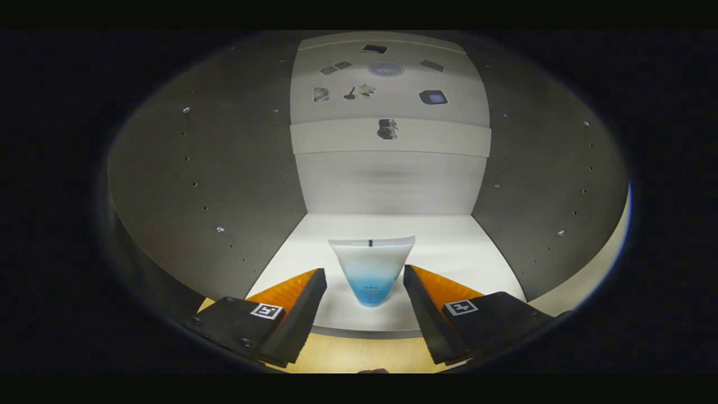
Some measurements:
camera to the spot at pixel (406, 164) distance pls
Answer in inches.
12.4 inches.
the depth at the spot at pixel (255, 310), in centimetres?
6.9 centimetres.
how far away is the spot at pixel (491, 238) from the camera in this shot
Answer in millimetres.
268 millimetres.
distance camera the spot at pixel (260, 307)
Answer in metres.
0.073 metres.
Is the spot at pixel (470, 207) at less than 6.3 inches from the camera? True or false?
False.
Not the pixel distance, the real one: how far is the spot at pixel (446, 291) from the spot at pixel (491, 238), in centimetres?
24.4 centimetres.
